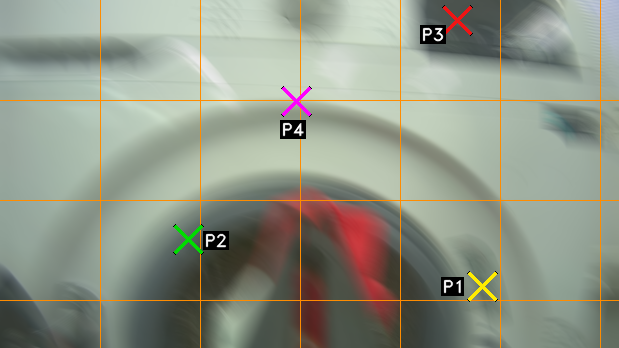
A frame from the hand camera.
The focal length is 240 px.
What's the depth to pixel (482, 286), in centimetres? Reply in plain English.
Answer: Around 21.9 cm.
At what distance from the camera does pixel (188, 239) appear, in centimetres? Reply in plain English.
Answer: Depth: 21.8 cm.
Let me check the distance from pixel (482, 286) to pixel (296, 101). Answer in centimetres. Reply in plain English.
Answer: About 24.7 cm, straight-line.
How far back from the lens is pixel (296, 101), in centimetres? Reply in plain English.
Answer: Its depth is about 20.2 cm.
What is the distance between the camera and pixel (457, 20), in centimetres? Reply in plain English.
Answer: The camera is 20.6 cm from pixel (457, 20).
